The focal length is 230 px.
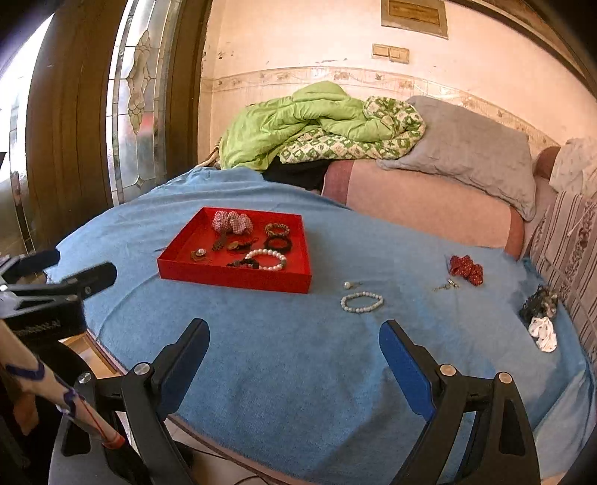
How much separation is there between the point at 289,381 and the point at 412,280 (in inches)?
12.13

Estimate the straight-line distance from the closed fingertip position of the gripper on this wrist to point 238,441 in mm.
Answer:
142

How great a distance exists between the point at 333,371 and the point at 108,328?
30.2 centimetres

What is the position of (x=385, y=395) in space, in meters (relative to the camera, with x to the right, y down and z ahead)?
(0.092, 0.140, 0.189)

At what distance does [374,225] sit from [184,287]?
1.704 ft

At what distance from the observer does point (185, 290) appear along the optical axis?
308 mm

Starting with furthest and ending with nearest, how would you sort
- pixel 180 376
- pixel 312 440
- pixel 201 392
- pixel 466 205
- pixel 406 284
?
pixel 466 205 → pixel 406 284 → pixel 201 392 → pixel 312 440 → pixel 180 376

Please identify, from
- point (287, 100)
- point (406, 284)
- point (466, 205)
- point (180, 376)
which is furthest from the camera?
point (287, 100)

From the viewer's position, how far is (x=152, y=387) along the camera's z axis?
58 mm

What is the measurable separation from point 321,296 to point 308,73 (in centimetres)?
107.6

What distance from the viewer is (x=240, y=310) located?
0.293 m

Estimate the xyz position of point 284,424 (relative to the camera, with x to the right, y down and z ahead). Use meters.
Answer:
(-0.010, 0.154, 0.172)

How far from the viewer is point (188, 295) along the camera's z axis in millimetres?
301

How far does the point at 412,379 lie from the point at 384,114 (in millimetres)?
825

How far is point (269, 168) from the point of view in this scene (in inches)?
34.28

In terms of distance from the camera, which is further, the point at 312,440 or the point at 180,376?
the point at 312,440

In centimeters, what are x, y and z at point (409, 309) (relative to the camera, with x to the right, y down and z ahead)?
(18.3, 8.2, 32.7)

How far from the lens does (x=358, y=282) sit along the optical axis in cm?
38.0

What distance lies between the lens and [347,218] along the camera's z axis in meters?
0.650

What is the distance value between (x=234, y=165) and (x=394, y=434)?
0.931m

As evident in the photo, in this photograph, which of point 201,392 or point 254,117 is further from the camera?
point 254,117

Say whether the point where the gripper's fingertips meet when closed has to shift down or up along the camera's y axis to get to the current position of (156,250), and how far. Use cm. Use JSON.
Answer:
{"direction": "up", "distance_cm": 5.0}

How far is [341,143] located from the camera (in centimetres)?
72.6

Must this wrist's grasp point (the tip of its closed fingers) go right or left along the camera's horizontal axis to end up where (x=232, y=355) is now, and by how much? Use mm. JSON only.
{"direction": "left", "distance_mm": 70}

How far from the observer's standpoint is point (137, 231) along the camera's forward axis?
17.19 inches

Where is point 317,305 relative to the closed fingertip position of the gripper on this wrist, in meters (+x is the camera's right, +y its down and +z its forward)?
(0.032, 0.032, 0.191)

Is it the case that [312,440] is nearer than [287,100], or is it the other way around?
[312,440]
